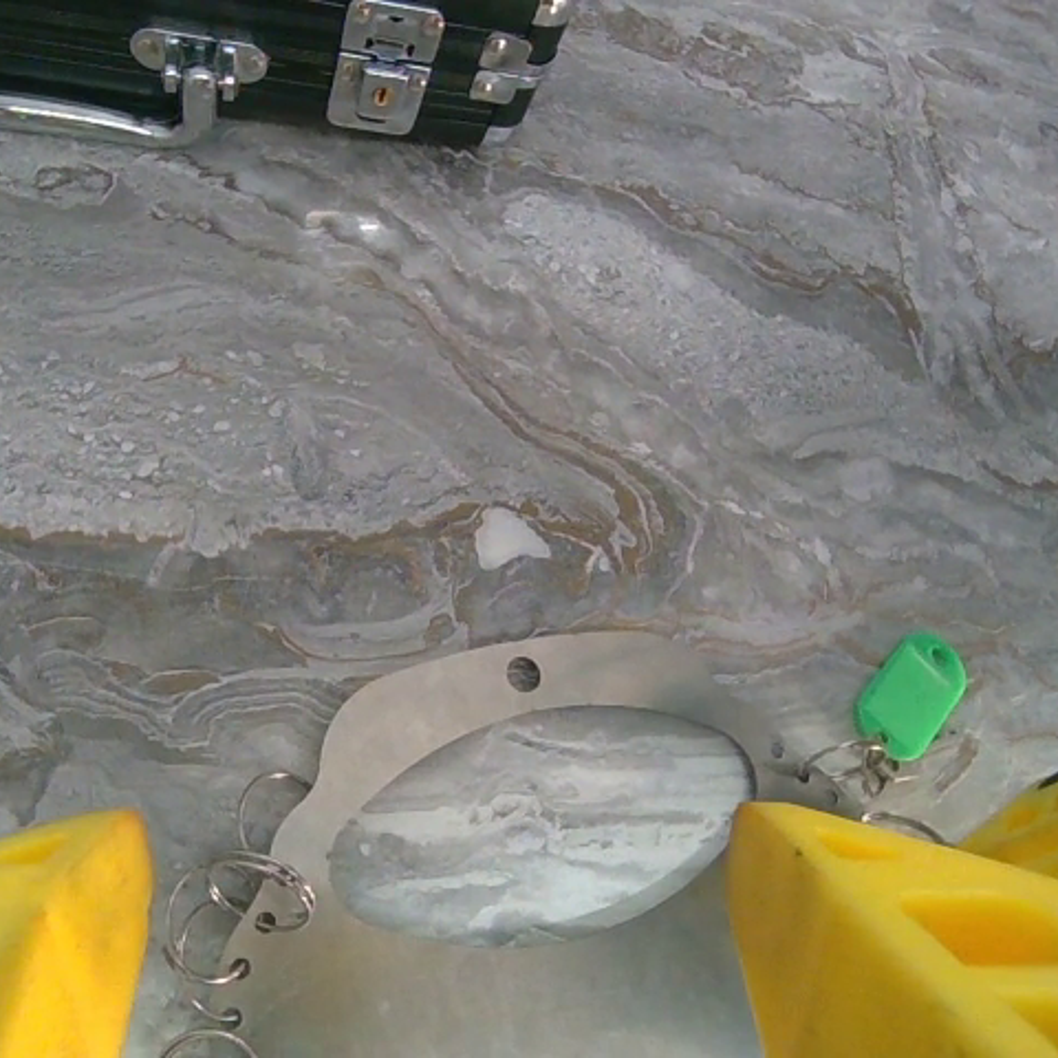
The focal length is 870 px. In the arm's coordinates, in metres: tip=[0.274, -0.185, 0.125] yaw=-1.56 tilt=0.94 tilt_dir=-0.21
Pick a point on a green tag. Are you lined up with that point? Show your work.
Green tag: pixel (913, 693)
Spot straight below the gripper: (290, 907)
Offset right in the picture ≈ 0.177 m
Offset up in the picture ≈ 0.060 m
Picture right, in the arm's axes = (cos(yaw), sin(yaw)) = (cos(-1.56), sin(-1.56)) = (0.011, -1.000)
Picture up, in the arm's axes = (-sin(yaw), cos(yaw)) = (1.000, 0.011)
Move = offset right · picture right + offset up · picture up = 0.177 · (0.011, -1.000) + 0.060 · (1.000, 0.011) = (0.062, -0.176) m
Target = tip + move = (0.274, -0.185) + (0.062, -0.176) = (0.336, -0.361) m
Length of the move = √(0.062² + (-0.176)²) = 0.187 m
Lined up (within 0.02 m)? 0.187 ≥ 0.02, so no
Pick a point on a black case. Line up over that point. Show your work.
Black case: pixel (444, 71)
Spot straight below the gripper: (290, 907)
Offset right in the picture ≈ 0.021 m
Offset up in the picture ≈ 0.221 m
Picture right, in the arm's axes = (cos(yaw), sin(yaw)) = (cos(-1.56), sin(-1.56)) = (0.011, -1.000)
Picture up, in the arm's axes = (-sin(yaw), cos(yaw)) = (1.000, 0.011)
Move = offset right · picture right + offset up · picture up = 0.021 · (0.011, -1.000) + 0.221 · (1.000, 0.011) = (0.221, -0.019) m
Target = tip + move = (0.274, -0.185) + (0.221, -0.019) = (0.495, -0.204) m
Length of the move = √(0.221² + (-0.019)²) = 0.222 m
Lined up before the move (within 0.02 m)? 0.222 ≥ 0.02, so no
